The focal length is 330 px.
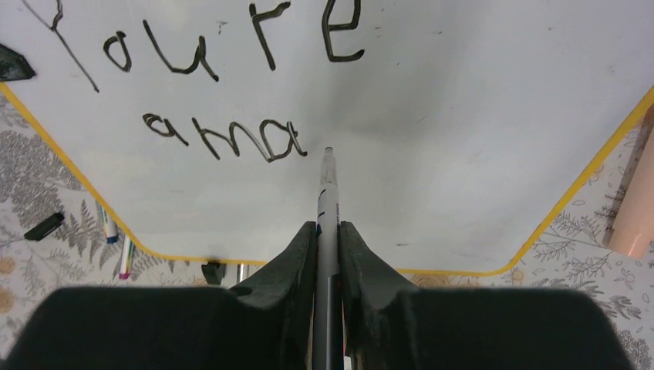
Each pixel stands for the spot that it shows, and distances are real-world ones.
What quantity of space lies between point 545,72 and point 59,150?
298mm

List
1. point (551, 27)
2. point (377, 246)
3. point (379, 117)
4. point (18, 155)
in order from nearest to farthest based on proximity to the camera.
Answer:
point (551, 27), point (379, 117), point (377, 246), point (18, 155)

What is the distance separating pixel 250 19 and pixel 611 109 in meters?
0.194

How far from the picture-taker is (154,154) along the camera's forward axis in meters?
0.222

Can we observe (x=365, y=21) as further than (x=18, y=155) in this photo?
No

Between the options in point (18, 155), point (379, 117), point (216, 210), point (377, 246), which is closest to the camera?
point (379, 117)

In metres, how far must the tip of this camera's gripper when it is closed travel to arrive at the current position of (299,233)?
0.025

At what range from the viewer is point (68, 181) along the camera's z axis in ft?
1.177

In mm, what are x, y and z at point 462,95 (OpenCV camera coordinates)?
(70, -50, 177)

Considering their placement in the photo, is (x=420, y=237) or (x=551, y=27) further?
(x=420, y=237)

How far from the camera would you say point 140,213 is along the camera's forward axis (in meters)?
0.272

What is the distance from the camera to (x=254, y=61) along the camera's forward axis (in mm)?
169

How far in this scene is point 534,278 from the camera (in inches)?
12.97

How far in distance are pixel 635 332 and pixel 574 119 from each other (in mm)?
281

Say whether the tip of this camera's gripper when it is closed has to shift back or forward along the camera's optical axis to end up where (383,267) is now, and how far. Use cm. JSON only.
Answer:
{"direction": "back", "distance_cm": 5.7}

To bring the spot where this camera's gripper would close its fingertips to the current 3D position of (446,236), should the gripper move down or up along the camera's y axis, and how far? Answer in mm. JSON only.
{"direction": "down", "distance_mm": 21}

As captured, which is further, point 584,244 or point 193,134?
point 584,244

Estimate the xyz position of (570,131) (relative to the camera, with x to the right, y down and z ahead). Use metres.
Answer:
(0.139, -0.033, 0.191)

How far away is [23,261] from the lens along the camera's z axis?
36.4cm

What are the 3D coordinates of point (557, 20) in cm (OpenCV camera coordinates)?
(10.1, -7.5, 14.6)

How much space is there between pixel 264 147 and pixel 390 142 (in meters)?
0.079

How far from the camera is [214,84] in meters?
0.180

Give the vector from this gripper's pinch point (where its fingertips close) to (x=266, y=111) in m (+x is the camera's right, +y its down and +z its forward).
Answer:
(-0.036, -0.063, 0.042)

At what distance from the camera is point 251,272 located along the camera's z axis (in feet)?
1.132

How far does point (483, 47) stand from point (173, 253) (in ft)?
1.005

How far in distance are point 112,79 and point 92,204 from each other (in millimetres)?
237

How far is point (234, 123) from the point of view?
0.656 feet
